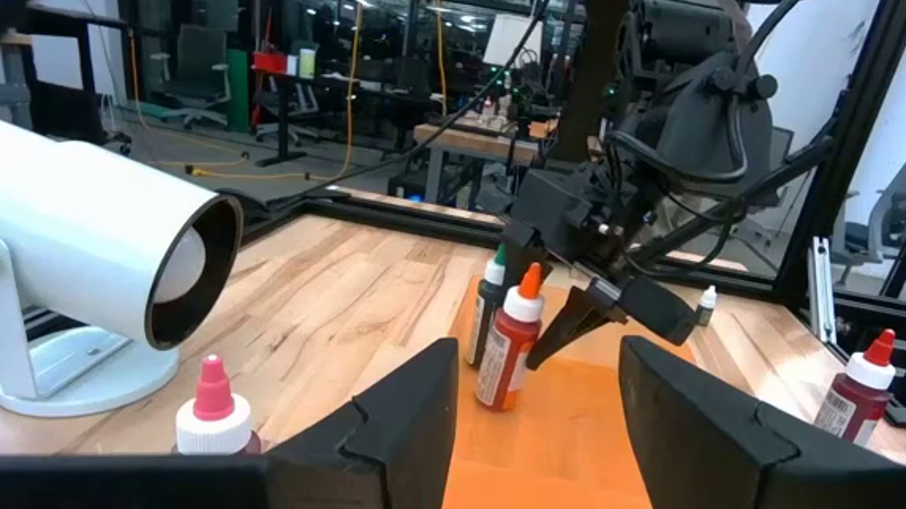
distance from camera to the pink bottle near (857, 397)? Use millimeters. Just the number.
363
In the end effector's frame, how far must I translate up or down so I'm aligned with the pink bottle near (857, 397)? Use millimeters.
down 152
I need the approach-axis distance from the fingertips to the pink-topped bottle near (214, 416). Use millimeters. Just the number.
76
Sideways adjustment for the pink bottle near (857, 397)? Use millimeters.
right 247
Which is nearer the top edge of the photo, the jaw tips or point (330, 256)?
point (330, 256)
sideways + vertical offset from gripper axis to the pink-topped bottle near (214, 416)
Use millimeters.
left 125, down 69
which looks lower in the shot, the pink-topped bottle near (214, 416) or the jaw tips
the pink-topped bottle near (214, 416)
